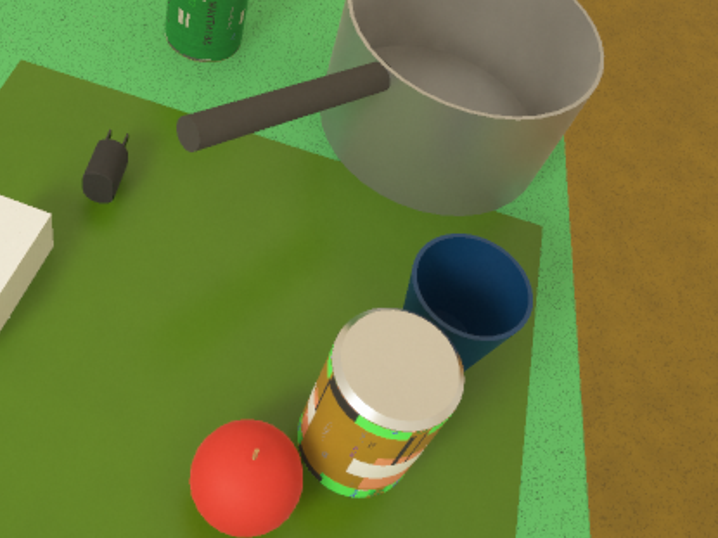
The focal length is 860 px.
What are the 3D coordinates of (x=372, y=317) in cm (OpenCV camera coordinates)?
(0.7, 2.7, 48.0)

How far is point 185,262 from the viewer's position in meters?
0.599

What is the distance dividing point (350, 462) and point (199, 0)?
1.237ft

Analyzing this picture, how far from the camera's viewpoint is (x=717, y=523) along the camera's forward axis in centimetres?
130.2

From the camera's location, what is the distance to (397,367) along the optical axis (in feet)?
1.528

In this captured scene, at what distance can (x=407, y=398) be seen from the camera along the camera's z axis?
45.7cm

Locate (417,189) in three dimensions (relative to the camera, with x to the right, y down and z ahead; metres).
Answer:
(0.045, -0.061, 0.658)

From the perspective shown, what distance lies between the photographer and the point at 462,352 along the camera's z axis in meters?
0.549

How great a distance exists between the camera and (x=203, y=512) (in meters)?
0.478

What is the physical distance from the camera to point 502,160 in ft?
2.067

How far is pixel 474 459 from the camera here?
0.571 metres

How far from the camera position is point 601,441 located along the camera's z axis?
1329mm

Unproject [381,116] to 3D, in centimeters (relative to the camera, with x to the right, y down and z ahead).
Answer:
(1.6, -11.0, 62.0)
